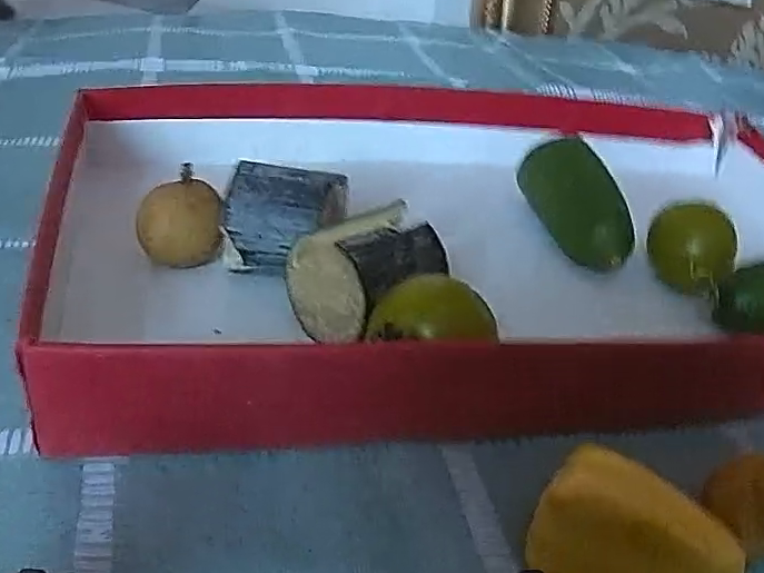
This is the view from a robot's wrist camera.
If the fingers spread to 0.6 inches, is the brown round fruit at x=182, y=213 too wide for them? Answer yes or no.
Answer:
yes
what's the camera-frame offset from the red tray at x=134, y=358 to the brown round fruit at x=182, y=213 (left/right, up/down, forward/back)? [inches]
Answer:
right 0 inches / up 2 inches / forward 3 inches
